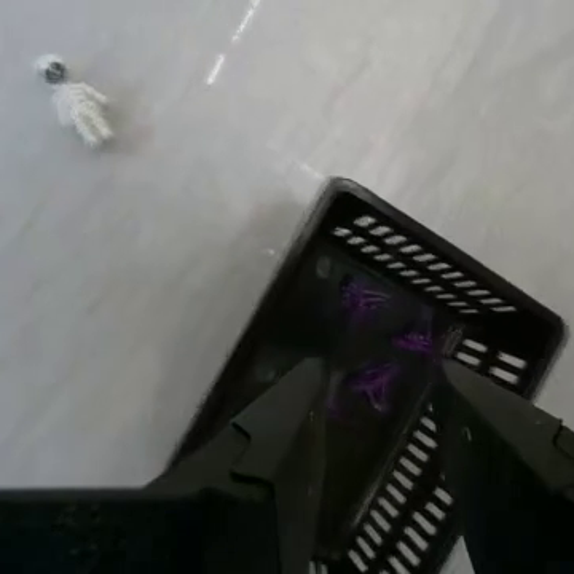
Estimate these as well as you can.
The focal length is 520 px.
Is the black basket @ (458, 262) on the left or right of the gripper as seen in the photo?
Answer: Right.
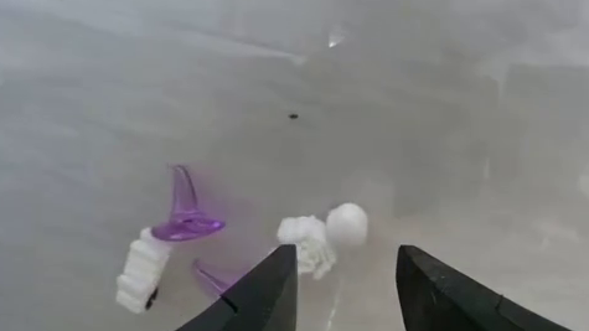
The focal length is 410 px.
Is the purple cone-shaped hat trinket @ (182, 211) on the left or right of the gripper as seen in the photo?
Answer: Left.
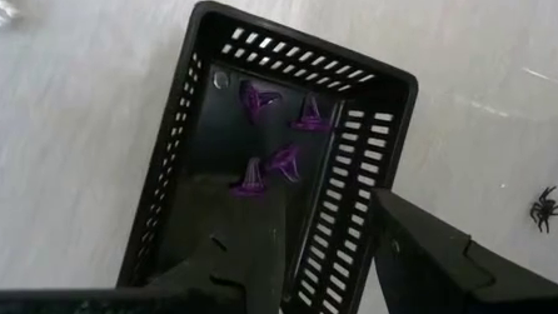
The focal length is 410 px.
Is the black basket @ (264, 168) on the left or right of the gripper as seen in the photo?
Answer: Left.
